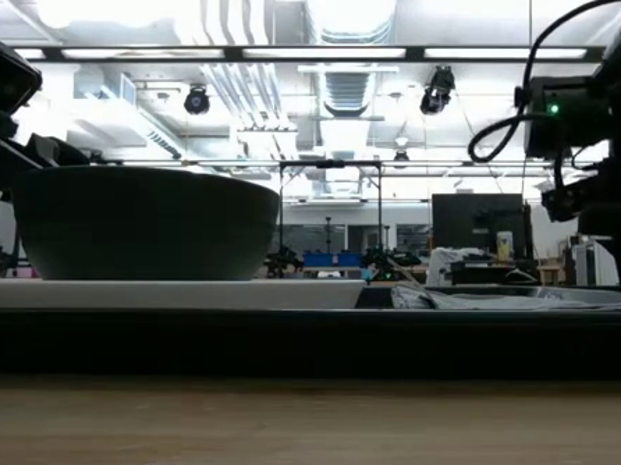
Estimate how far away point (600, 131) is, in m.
0.426
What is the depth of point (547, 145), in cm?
44.0
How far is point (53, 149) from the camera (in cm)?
38.1
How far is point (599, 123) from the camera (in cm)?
41.2
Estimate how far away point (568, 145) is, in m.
0.435
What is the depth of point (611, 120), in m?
0.428
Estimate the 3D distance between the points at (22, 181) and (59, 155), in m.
0.119
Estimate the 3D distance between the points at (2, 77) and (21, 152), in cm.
5.7
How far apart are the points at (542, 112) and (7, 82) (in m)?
0.452
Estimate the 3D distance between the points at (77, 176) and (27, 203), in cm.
7.6
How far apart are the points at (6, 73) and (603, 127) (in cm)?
50.7
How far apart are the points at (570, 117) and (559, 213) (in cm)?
9.6
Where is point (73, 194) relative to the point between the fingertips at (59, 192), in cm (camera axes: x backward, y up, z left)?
-1.0, 0.0, -0.4
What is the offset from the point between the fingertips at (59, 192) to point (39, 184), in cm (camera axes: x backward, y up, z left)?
1.4, 0.5, 0.5
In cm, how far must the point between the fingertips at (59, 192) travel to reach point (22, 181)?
2.3
